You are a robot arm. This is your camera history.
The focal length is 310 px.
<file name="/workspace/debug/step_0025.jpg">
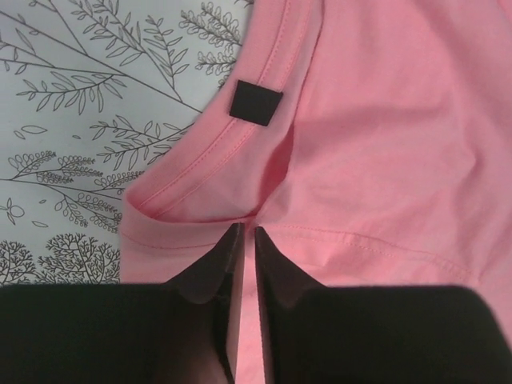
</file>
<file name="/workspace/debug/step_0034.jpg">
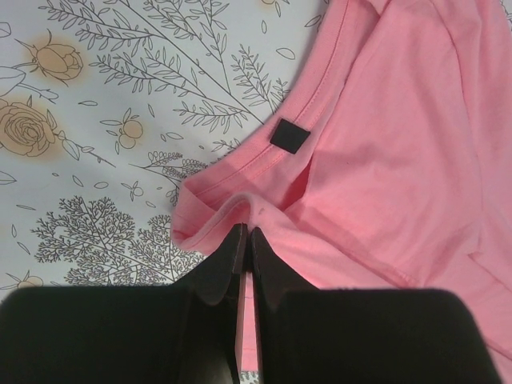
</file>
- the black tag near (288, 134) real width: 0.019 meters.
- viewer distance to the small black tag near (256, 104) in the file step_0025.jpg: 0.138 meters.
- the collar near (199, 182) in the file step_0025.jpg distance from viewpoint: 0.150 meters.
